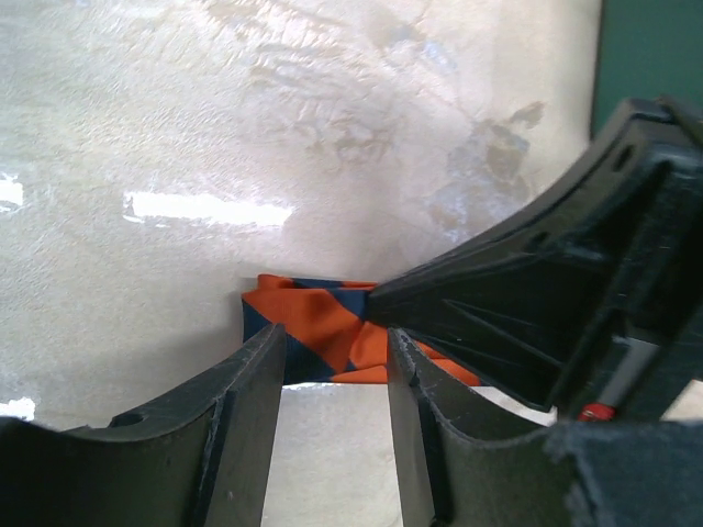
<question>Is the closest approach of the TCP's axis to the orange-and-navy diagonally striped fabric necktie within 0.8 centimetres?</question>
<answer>No.</answer>
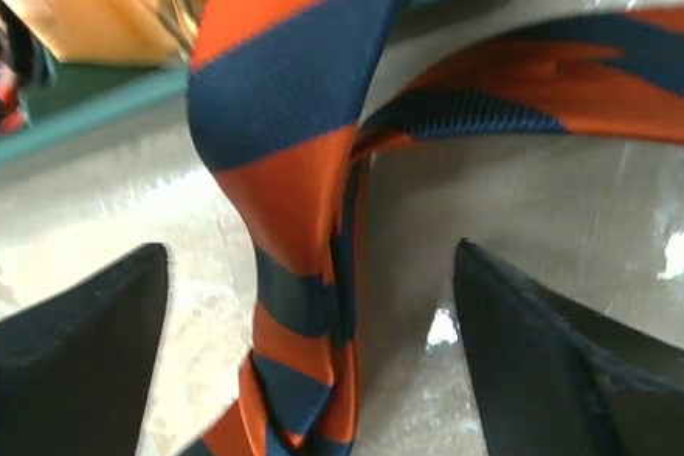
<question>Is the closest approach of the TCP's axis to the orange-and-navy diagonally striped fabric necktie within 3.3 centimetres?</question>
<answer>No.</answer>
